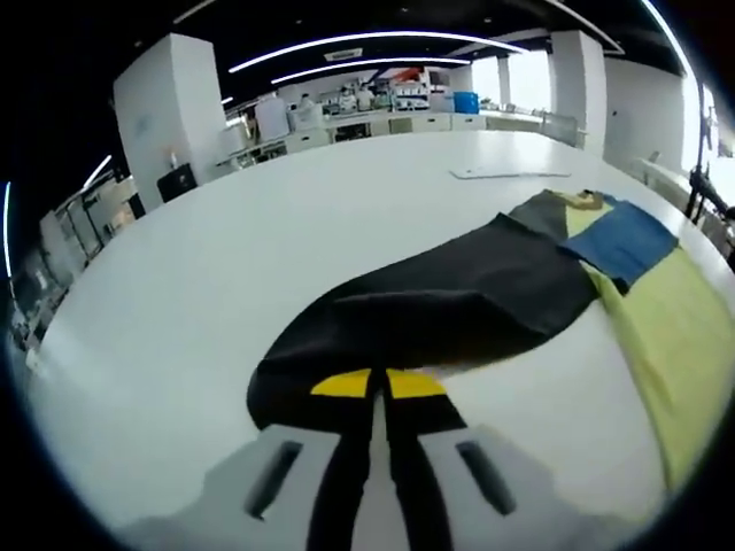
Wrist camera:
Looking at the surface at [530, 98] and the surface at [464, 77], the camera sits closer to the surface at [530, 98].
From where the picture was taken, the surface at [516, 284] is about 16.8 cm away.
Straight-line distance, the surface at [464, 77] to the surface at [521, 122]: 374.2 cm.
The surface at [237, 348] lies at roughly 17.0 cm from the camera.
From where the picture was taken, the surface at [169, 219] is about 54.7 cm away.
